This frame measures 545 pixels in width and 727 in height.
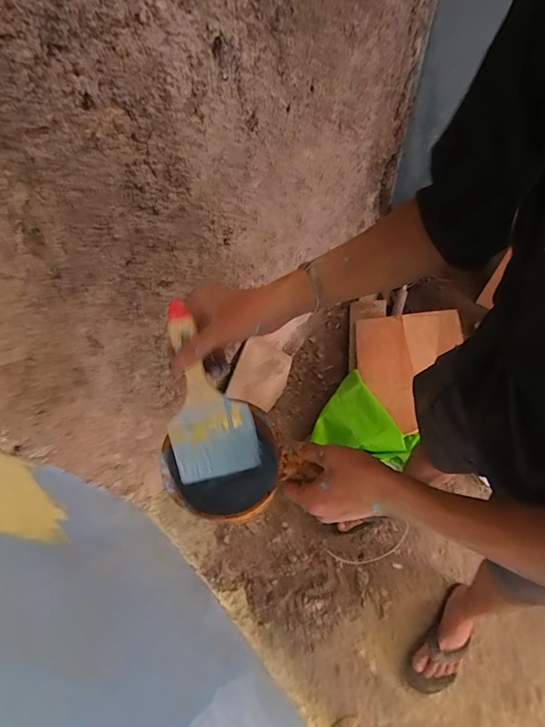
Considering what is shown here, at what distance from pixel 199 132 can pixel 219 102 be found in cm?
5.8

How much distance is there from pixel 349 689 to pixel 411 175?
1.67 m

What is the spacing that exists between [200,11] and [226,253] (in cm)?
45.0

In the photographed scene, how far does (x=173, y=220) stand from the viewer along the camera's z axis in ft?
2.36

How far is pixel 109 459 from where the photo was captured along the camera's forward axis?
3.233 feet

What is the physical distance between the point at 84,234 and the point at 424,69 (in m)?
1.33

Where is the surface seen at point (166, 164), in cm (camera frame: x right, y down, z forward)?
(-16.1, -30.2, 63.8)

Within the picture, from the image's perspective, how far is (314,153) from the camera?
1.06m

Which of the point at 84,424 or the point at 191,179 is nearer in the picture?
the point at 191,179

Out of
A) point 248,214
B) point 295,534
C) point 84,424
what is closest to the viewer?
point 84,424

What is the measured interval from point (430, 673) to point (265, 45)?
147.4 centimetres

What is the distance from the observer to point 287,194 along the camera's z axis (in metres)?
1.05

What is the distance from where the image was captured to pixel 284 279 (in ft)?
1.46

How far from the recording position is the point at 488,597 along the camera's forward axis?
1037mm

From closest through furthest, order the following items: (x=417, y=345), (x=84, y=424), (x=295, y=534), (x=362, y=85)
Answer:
(x=84, y=424)
(x=362, y=85)
(x=295, y=534)
(x=417, y=345)

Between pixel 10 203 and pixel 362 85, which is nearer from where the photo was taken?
pixel 10 203

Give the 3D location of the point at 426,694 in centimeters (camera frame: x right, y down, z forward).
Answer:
(41.3, 88.5, 112.5)

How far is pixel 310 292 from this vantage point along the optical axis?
0.45 metres

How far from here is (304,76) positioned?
837 millimetres

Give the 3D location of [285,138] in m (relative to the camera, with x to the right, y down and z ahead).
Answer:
(0.027, -0.480, 0.900)

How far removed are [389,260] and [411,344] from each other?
1131 mm

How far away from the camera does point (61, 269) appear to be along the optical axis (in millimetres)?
572
